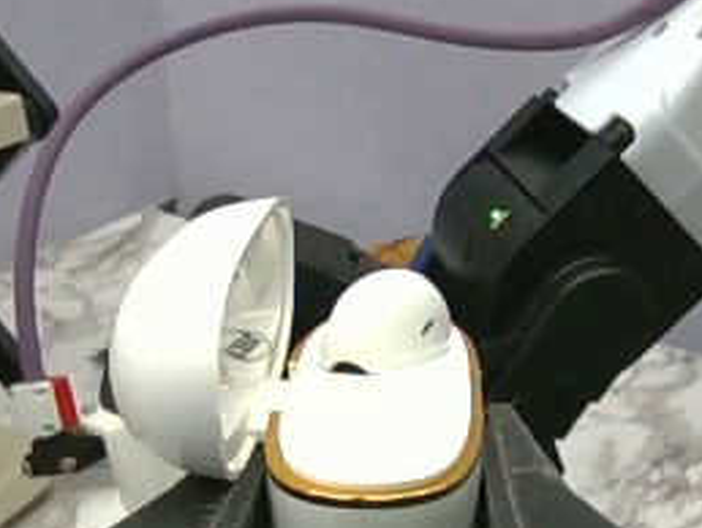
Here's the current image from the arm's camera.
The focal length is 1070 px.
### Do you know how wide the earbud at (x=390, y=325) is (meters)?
~0.015 m

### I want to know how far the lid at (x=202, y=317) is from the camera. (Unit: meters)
~0.105 m

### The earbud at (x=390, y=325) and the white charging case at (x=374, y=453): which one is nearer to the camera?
the white charging case

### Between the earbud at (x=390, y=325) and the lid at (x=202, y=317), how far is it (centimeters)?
~3.0 cm

